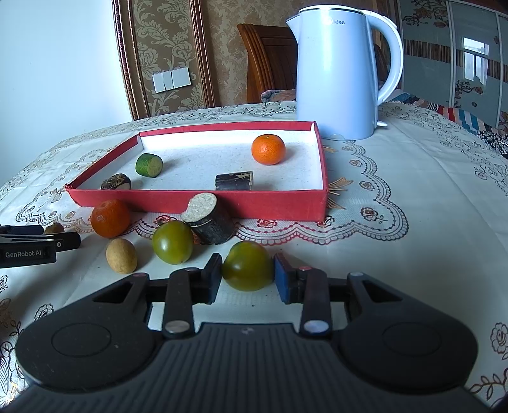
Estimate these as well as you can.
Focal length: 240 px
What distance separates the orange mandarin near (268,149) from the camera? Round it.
approximately 28 centimeters

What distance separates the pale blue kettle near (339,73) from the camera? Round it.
approximately 32 centimeters

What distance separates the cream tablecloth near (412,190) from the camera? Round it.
approximately 22 centimeters

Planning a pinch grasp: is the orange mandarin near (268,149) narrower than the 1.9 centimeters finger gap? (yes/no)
no

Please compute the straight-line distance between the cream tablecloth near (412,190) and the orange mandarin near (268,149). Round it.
approximately 18 centimeters

